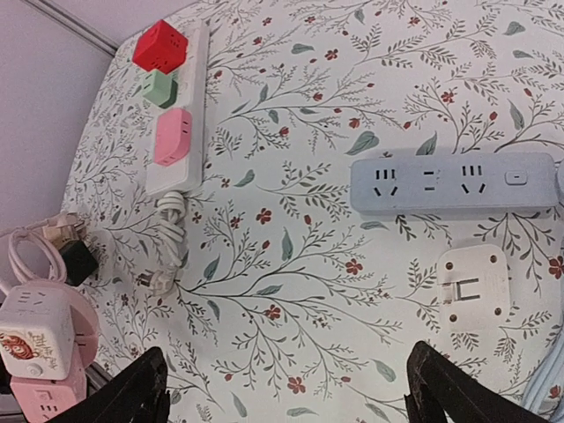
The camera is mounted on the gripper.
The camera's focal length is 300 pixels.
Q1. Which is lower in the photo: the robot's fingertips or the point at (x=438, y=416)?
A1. In the photo, the point at (x=438, y=416) appears lower than the robot's fingertips.

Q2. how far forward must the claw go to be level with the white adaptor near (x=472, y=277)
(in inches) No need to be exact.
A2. Something like 3 inches.

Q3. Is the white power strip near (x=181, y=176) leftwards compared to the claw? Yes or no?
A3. Yes

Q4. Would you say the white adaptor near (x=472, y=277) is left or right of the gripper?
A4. The white adaptor near (x=472, y=277)? right.

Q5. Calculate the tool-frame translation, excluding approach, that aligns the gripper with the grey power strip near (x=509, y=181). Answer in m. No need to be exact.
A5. In the end effector's frame, pointing the fingers straight at the grey power strip near (x=509, y=181) calls for a shift of 0.17 metres right and 0.03 metres up.

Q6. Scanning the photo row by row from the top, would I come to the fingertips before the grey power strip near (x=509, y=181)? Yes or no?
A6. No.

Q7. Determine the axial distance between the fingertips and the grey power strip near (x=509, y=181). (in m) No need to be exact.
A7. The grey power strip near (x=509, y=181) is 0.11 metres ahead.

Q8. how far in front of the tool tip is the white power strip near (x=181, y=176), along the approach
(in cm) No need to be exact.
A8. Around 26 centimetres forward.

